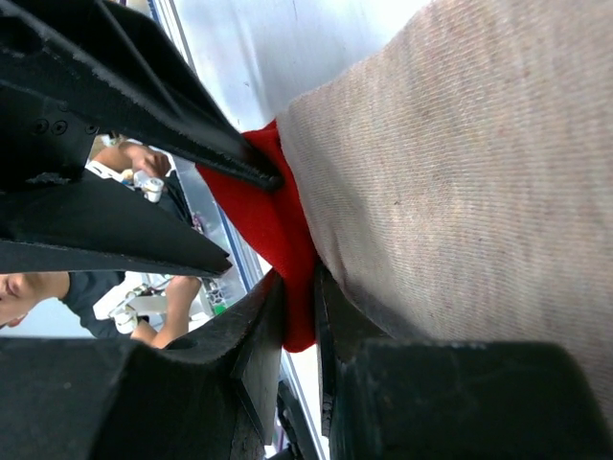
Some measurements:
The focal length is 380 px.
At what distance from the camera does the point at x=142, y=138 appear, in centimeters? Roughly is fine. approximately 11 centimeters
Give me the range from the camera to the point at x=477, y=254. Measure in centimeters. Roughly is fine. approximately 8 centimeters
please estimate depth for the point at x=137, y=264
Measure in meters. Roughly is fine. approximately 0.13 meters
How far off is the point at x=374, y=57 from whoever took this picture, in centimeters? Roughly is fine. approximately 9 centimeters
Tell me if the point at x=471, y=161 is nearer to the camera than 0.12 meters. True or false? true
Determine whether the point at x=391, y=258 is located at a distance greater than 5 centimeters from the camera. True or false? true
